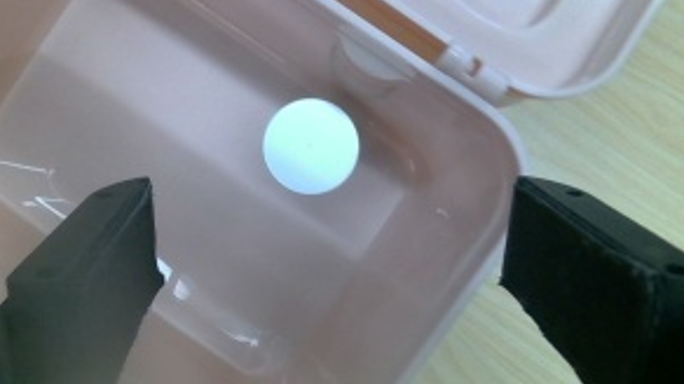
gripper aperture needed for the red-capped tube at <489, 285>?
I'd need a view that shows the red-capped tube, and this one doesn't.

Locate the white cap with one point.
<312, 146>

